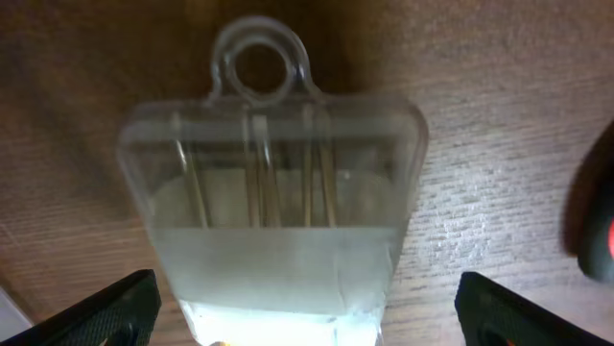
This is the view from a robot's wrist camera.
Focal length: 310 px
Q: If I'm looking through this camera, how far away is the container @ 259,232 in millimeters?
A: 72 millimeters
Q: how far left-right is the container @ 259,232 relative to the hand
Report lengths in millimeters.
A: left: 10 millimeters
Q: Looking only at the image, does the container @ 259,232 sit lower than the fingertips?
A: no
